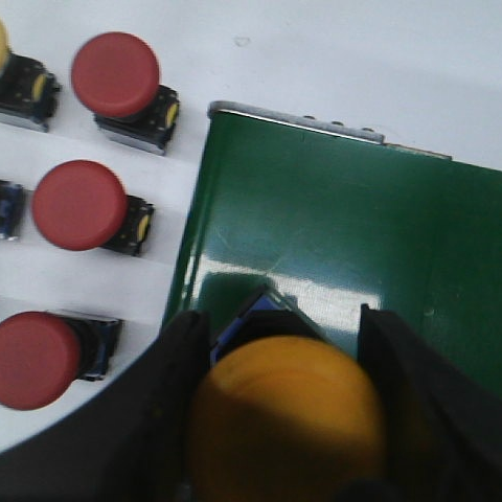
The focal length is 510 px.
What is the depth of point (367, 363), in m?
0.120
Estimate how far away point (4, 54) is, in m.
0.224
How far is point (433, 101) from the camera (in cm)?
31.0
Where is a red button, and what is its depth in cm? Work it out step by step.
Location: (115, 67)
Endpoints: (71, 75), (159, 75)
Apparent span = 159 - 71 = 88 px
Physical span ~ 3.7 cm
Distance = focal length * physical span / apparent span = 510 * 3.7 / 88 = 21.4 cm
